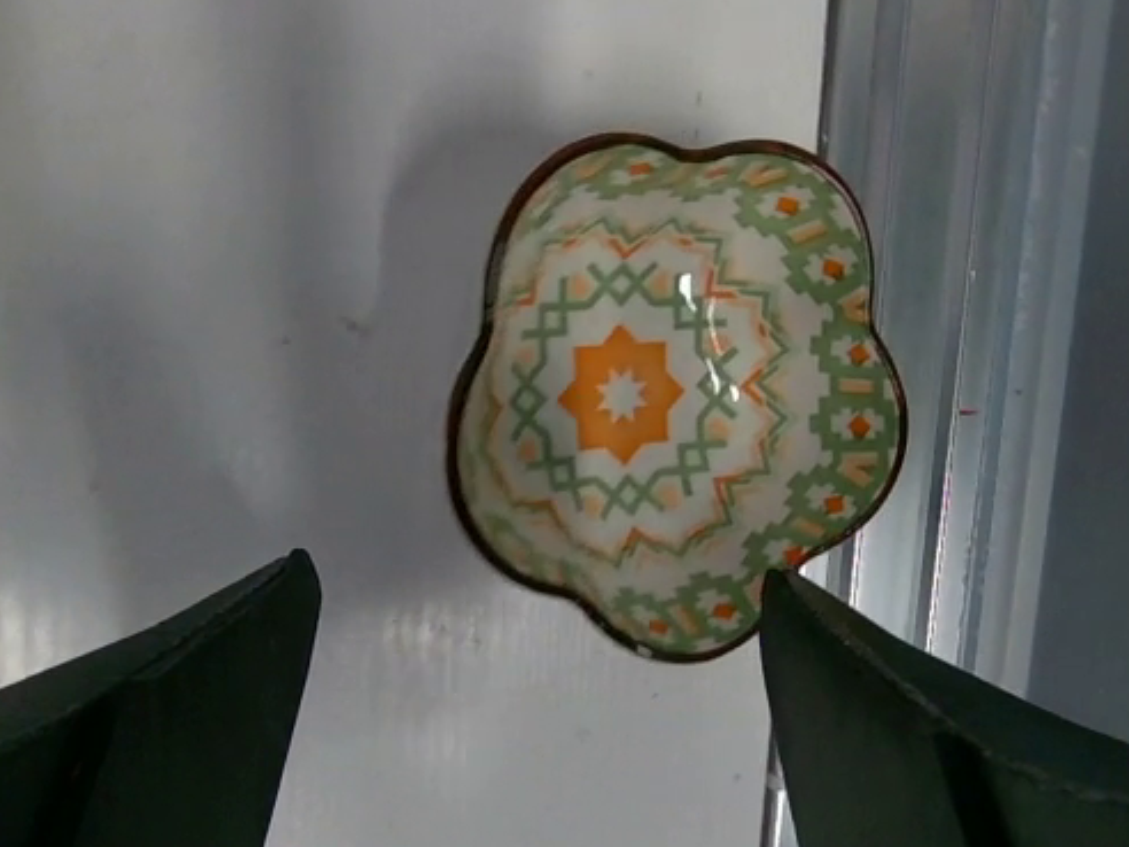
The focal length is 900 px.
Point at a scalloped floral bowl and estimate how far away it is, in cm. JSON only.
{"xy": [680, 414], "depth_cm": 20.4}
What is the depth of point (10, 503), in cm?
16.0
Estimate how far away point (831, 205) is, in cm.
17.5
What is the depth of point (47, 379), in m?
0.160
